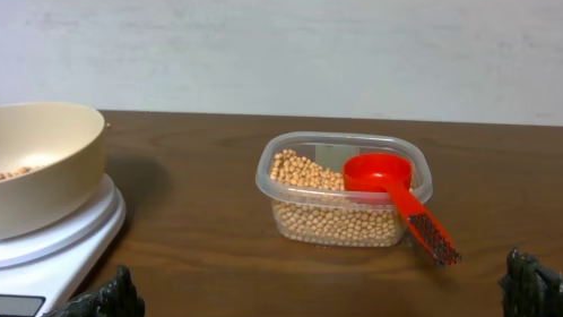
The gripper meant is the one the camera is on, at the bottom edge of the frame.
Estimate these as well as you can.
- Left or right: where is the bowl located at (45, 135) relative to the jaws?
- left
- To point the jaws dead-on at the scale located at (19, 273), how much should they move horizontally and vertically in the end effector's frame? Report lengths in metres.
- 0.232 metres left / 0.124 metres down
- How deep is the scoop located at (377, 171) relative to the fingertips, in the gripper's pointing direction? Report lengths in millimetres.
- approximately 256 millimetres
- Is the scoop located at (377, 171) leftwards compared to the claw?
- no
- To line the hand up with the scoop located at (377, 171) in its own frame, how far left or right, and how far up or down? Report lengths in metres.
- 0.062 metres right / 0.082 metres down
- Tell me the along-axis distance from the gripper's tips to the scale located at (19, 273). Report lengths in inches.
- approximately 6.0 inches
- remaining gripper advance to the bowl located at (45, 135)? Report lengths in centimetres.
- approximately 28.9 centimetres
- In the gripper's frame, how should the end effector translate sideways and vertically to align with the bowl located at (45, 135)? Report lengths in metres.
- 0.282 metres left / 0.057 metres down
